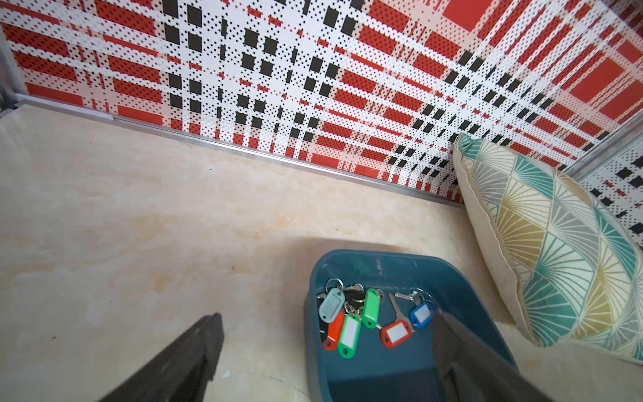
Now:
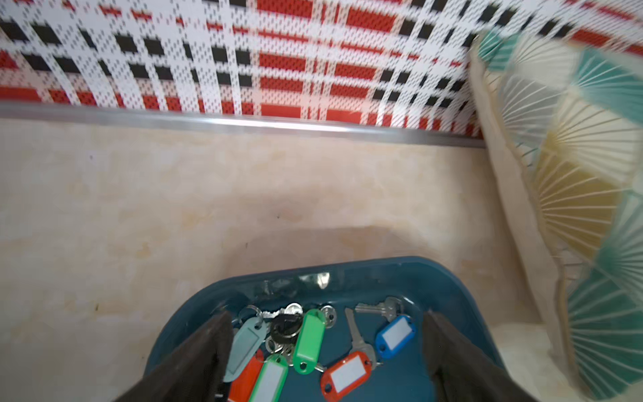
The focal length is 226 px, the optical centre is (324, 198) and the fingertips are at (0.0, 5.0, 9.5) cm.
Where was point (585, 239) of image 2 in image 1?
[529, 257]
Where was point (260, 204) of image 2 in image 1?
[324, 219]
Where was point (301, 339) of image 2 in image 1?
[366, 306]
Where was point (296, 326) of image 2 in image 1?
[362, 297]
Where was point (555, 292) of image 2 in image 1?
[516, 289]
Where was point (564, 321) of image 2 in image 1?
[523, 305]
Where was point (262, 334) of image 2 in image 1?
[342, 299]
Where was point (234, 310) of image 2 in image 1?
[321, 282]
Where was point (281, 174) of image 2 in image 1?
[334, 202]
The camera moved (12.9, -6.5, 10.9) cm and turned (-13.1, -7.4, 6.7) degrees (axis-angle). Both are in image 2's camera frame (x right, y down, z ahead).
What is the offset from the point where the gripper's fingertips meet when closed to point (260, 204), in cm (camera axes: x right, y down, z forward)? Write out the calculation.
In image 1: (324, 219)
Lens distortion: small
Corrected for the turn = (324, 219) rotated by (13.1, 7.4, -6.7) degrees = (353, 165)
Disparity in x = 353 - 260 = 93 px
Pixels from centre = 353 - 324 = 29 px
Depth = (focal length * move right - pixels from centre * move ahead) / disparity = (226 * 12.9 - 29 * 10.9) / 93 = (2915.4 - 316.1) / 93 = 2599.3 / 93 = 27.9 cm
Right of the camera = (x - centre x) * depth / focal length = (260 - 324) * 27.9 / 226 = -7.9 cm
Down from the camera = (y - centre y) * depth / focal length = (204 - 198) * 27.9 / 226 = 0.7 cm
Offset = (right, down, depth) - fingertips = (-7.9, 0.7, 27.9) - (0.0, 5.0, 9.5) = (-7.9, -4.3, 18.4) cm
Between the fingers? no
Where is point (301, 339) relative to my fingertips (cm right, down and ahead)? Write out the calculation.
In image 1: (366, 306)
Lens distortion: small
Corrected for the turn = (366, 306) rotated by (13.1, 7.4, -6.7) degrees = (402, 244)
Disparity in x = 402 - 301 = 101 px
Pixels from centre = 402 - 324 = 78 px
Depth = (focal length * move right - pixels from centre * move ahead) / disparity = (226 * 12.9 - 78 * 10.9) / 101 = (2915.4 - 850.2) / 101 = 2065.2 / 101 = 20.4 cm
Right of the camera: about -2.1 cm
Down from the camera: about 11.9 cm
Offset = (right, down, depth) - fingertips = (-2.1, 11.9, 20.4) - (0.0, 5.0, 9.5) = (-2.1, 6.9, 10.9) cm
Between the fingers? no
